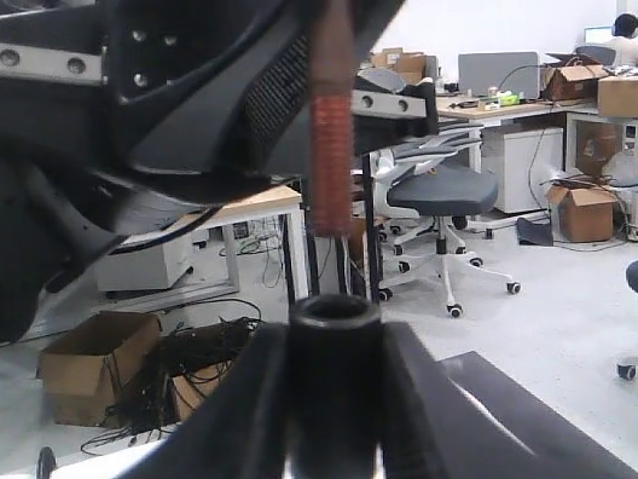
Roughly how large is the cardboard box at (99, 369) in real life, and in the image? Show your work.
Real size ≈ 43.1 cm
Opposite edges: (99, 313), (99, 426)
Size in the image = 426 - 313 = 113 px
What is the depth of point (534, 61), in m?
3.680
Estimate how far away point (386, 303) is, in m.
2.794
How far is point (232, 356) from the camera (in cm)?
205.5
